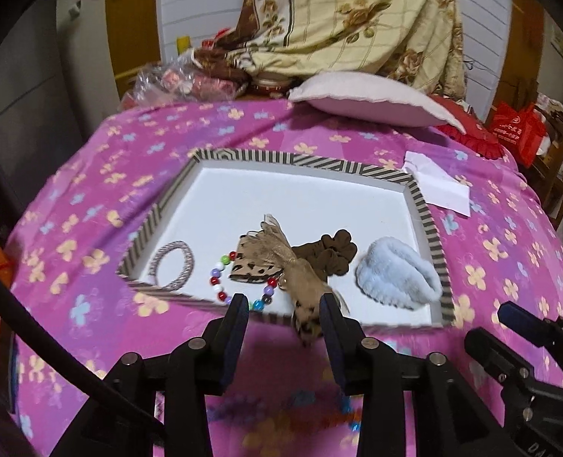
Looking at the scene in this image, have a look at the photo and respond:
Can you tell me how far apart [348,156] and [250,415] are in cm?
40.4

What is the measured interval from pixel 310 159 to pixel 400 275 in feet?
0.664

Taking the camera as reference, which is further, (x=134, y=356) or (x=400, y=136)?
(x=400, y=136)

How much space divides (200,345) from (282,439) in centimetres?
13.8

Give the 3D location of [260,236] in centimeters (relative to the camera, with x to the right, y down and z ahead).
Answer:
(-2.1, 0.7, 22.7)

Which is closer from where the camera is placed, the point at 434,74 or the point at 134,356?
the point at 134,356

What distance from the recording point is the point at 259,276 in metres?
0.214

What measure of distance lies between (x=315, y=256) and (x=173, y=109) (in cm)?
64.5

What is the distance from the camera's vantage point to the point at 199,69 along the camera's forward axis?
2.120ft

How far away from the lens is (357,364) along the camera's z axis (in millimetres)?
67

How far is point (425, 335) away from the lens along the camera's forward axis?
182 mm

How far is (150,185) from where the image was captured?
0.302 metres

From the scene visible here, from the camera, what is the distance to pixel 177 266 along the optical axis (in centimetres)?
23.1

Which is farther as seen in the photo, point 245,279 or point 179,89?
point 179,89

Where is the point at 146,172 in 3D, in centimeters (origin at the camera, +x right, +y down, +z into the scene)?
(-24.4, -10.5, 36.0)

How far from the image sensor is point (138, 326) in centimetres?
18.5

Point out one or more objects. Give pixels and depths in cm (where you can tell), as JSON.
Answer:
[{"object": "coloured bead bracelet", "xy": [217, 274]}, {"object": "striped-rim white tray", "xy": [424, 210], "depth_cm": 25.8}, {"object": "brown gauze bow", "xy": [281, 255], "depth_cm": 20.5}, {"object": "fluffy pale blue scrunchie", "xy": [396, 278], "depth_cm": 18.9}, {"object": "braided grey band", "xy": [174, 264]}, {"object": "dark brown scrunchie", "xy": [332, 253], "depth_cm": 22.0}]

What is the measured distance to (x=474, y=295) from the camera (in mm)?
206
